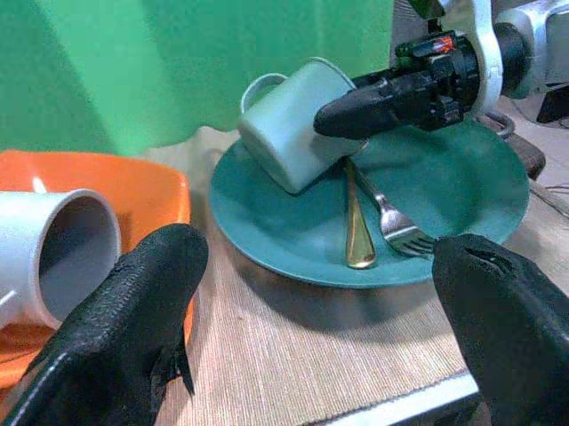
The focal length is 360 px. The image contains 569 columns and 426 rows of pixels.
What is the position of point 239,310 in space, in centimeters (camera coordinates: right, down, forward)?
(-3.1, 6.2, 23.2)

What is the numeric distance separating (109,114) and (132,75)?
0.156 ft

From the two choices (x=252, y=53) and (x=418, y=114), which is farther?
(x=252, y=53)

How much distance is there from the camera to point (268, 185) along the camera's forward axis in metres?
0.303

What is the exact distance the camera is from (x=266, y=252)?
230 mm

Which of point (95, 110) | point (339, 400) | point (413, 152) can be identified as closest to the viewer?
point (339, 400)

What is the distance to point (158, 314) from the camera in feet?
0.238

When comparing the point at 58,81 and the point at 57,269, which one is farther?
the point at 58,81

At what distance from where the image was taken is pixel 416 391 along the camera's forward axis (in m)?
0.183

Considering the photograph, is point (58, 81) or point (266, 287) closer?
point (266, 287)

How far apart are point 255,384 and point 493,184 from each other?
0.666ft

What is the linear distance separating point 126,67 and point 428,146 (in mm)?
286

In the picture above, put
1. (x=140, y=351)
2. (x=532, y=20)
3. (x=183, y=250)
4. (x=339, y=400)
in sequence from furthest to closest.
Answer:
(x=532, y=20) > (x=339, y=400) > (x=183, y=250) > (x=140, y=351)

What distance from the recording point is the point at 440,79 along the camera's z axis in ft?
0.684

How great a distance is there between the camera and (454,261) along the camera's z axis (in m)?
0.089

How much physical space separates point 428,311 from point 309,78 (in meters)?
0.181

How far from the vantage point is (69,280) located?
221mm

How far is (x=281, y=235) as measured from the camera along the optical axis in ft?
0.850

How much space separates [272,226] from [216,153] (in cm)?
13.8

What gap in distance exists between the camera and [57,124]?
1.163ft

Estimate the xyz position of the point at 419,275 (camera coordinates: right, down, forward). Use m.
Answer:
(0.071, 0.034, 0.194)

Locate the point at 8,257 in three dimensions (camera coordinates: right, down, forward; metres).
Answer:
(-0.139, 0.022, 0.180)

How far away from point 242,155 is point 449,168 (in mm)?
171
